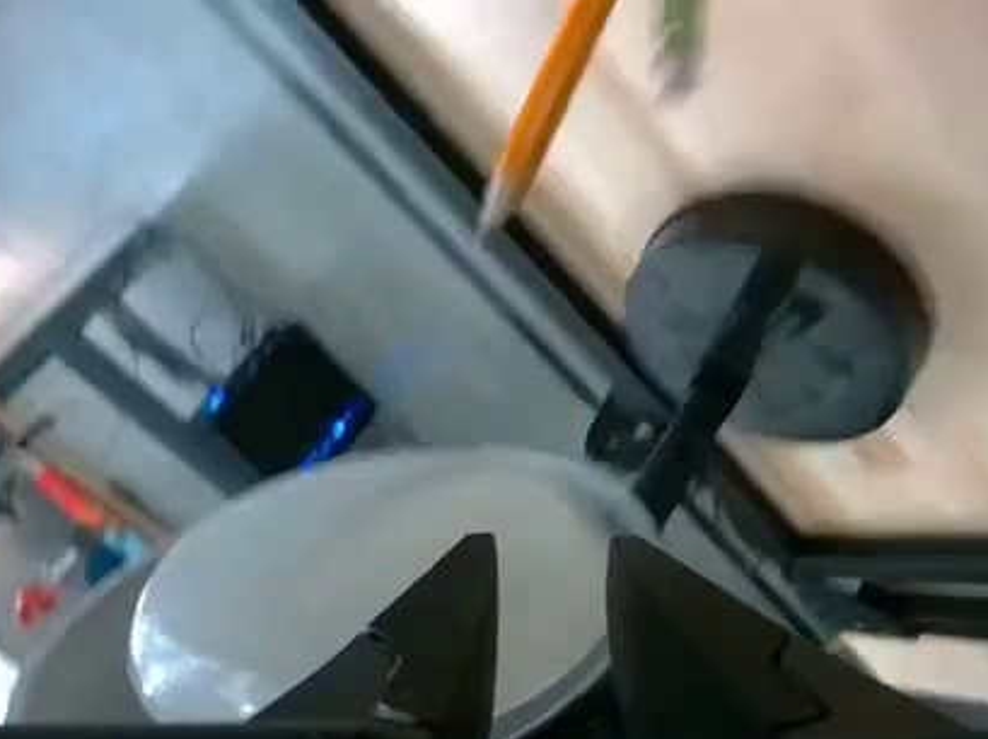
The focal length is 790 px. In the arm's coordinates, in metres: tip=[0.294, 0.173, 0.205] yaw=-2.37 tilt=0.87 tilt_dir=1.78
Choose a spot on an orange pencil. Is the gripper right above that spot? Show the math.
Orange pencil: at (568, 56)
Going straight down, the gripper lands: above the image
Offset right in the image: about -0.047 m
Offset up in the image: about 0.018 m (measured parallel to the ground, though from here the point appears below the landing spot)
Image right, in the arm's axes = (cos(yaw), sin(yaw)) = (cos(-2.37), sin(-2.37)) = (-0.717, -0.697)
Image up, in the arm's axes = (-sin(yaw), cos(yaw)) = (0.697, -0.717)
Move = offset right * image right + offset up * image up = -0.047 * (-0.717, -0.697) + 0.018 * (0.697, -0.717) = (0.046, 0.020) m
Target = tip + move = (0.294, 0.173) + (0.046, 0.020) = (0.340, 0.193) m
Distance to move = sqrt(0.046^2 + 0.020^2) = 0.050 m
Lined up (within 0.02 m)? 0.050 >= 0.02, so no
